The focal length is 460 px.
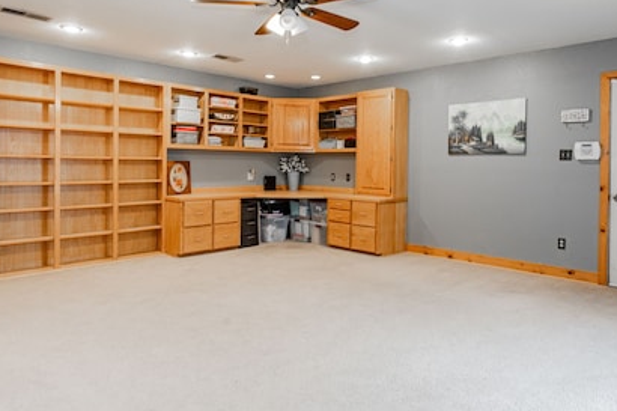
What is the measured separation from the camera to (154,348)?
3.12m

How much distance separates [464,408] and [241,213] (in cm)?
461

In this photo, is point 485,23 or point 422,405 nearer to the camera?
point 422,405

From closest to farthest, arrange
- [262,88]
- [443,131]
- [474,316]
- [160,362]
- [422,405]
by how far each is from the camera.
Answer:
[422,405] < [160,362] < [474,316] < [443,131] < [262,88]

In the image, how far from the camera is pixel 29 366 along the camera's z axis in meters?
2.85

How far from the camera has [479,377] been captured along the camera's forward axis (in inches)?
107

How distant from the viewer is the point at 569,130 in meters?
4.85

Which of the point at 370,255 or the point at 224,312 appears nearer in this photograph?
the point at 224,312

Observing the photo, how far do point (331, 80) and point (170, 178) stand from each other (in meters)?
2.82

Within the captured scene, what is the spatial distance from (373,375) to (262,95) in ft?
18.1

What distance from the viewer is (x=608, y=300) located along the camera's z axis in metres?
4.18

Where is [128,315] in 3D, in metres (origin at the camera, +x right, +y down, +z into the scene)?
(-1.40, 0.84, 3.75)

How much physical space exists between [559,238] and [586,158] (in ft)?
2.97

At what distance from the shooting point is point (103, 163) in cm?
570

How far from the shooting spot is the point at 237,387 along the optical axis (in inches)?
102

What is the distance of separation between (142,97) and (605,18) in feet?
17.0

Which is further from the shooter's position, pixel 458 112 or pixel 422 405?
pixel 458 112

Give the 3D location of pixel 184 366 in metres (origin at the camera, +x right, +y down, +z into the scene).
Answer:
(-0.73, 0.94, 2.86)

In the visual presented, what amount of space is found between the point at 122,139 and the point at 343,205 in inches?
118

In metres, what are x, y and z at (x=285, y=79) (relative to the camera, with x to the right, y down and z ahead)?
(-0.35, -1.95, 6.98)

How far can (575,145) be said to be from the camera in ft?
15.7

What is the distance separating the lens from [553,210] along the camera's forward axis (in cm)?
503

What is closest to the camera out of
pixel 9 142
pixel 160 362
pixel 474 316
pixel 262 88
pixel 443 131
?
pixel 160 362
